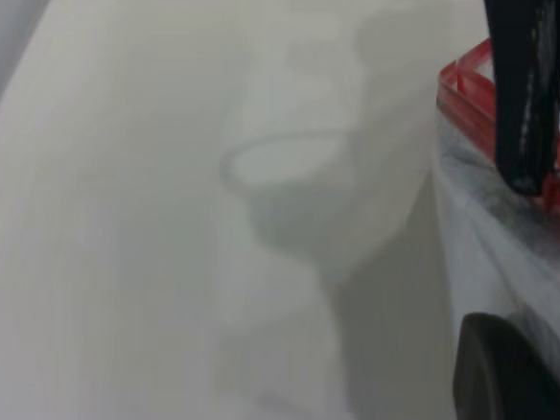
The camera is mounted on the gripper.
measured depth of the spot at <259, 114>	0.357 m
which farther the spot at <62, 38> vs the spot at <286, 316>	The spot at <62, 38>
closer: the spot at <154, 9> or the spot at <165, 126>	The spot at <165, 126>
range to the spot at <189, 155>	0.343 m
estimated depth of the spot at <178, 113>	0.361 m
